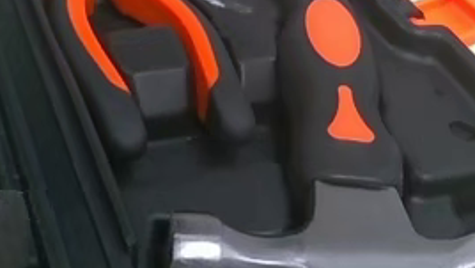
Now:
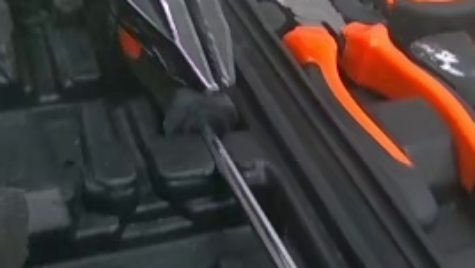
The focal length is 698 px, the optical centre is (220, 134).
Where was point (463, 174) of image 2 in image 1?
[198, 105]
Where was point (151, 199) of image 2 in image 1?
out of view
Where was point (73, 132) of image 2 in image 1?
out of view
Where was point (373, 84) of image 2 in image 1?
[130, 11]
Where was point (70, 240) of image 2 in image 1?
out of view
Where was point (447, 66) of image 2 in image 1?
out of view
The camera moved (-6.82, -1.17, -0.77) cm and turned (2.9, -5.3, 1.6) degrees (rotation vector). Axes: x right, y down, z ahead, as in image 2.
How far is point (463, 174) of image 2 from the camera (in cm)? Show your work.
Match in image 1: (198, 105)
Lens distortion: small
Corrected for the turn = (198, 105) rotated by (-2.9, 5.3, -1.6) degrees = (262, 140)
Shift in x = 262 - 463 = -201 px
Pixels from centre = 262 - 220 = 42 px
Depth = (focal length · move right - pixels from centre · move ahead) / shift = (698 · (-6.82) - 42 · (-0.77)) / (-201) = (-4760.36 - (-32.34)) / (-201) = -4728.02 / (-201) = 23.5 cm
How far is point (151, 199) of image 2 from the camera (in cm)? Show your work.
Match in image 1: out of view, so can't triangulate
Depth by eye ≈ 21.0 cm
